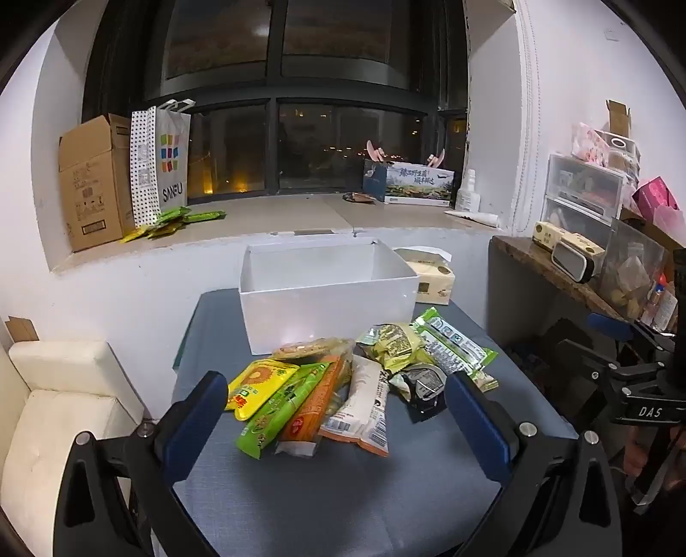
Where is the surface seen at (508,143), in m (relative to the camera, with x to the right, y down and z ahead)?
(0.571, -0.515, 0.637)

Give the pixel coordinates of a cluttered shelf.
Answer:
[600, 257]

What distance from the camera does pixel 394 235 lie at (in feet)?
2.132

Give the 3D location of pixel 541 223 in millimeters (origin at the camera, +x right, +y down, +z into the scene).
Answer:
(673, -244, 656)

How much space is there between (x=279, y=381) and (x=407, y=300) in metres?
0.247

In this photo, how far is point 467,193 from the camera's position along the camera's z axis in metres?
0.848

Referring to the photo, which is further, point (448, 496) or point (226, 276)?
point (226, 276)

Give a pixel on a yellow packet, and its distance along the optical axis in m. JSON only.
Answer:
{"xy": [257, 385], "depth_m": 0.313}

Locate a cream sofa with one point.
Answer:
[56,407]

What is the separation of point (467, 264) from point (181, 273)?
0.814 m

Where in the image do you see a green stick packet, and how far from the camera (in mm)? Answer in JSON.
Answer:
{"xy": [283, 407], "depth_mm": 263}

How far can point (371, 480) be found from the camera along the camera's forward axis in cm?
24.6

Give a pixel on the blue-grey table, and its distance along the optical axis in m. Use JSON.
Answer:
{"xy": [343, 493], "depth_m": 0.231}

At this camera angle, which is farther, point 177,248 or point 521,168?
point 521,168

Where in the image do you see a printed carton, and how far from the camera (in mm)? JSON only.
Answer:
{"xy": [411, 182], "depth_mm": 896}

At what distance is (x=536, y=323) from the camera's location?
1.097m

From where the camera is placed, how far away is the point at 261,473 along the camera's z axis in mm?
246

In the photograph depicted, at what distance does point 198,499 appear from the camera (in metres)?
0.199

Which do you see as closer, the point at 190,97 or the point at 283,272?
the point at 283,272

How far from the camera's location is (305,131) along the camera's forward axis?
94.1 cm

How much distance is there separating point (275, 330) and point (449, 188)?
3.003 ft

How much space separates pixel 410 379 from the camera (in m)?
0.318

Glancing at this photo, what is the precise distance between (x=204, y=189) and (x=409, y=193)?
0.847m
